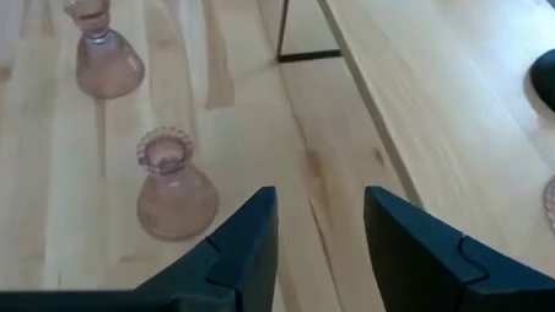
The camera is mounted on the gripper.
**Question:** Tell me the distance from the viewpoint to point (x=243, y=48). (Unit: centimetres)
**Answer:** About 46.3 centimetres

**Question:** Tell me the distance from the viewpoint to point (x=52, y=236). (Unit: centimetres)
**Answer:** About 33.0 centimetres

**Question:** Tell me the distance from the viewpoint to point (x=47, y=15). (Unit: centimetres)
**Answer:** About 46.0 centimetres

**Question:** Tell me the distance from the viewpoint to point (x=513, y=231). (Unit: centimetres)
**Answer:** About 21.0 centimetres

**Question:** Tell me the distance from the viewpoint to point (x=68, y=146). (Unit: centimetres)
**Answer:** About 37.4 centimetres

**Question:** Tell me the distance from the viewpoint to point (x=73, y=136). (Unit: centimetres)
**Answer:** About 38.0 centimetres

